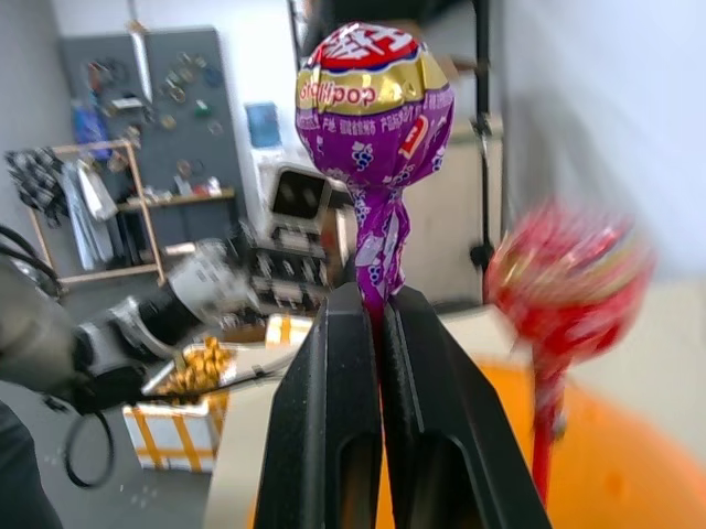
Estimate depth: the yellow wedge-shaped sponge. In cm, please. not found
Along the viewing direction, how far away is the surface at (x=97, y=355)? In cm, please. 34.0 centimetres
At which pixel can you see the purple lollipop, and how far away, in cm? (x=374, y=99), 8.3 centimetres
